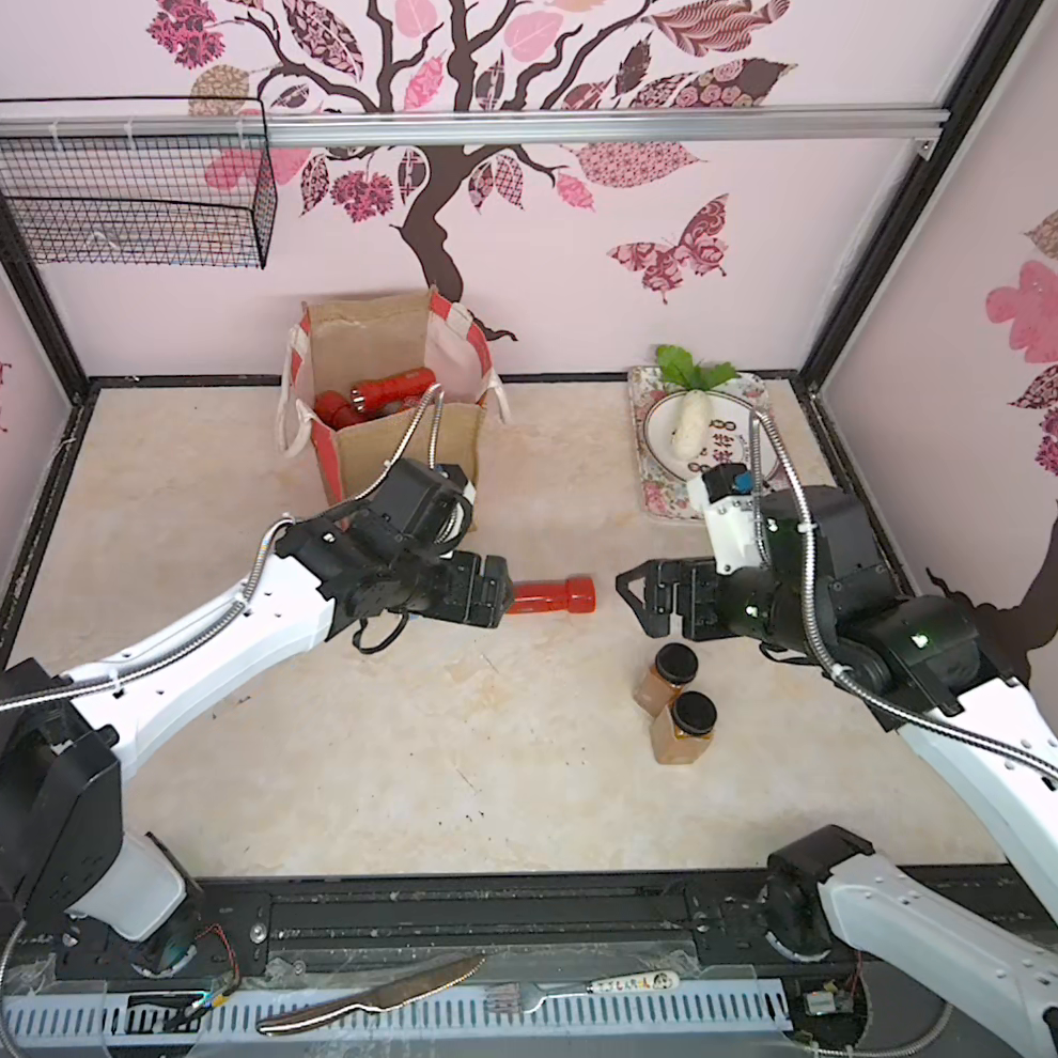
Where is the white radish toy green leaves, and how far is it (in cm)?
(697, 382), 119.1 cm
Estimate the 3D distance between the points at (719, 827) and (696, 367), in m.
0.659
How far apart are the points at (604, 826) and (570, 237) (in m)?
0.757
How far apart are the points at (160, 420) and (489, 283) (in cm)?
54.3
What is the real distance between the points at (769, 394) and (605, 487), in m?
0.333
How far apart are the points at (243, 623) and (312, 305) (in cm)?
56.5
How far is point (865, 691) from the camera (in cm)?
48.5
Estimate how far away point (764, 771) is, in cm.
85.8
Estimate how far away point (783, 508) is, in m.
0.556
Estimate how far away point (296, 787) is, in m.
0.846
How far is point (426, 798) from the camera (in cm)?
84.0
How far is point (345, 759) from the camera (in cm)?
86.8
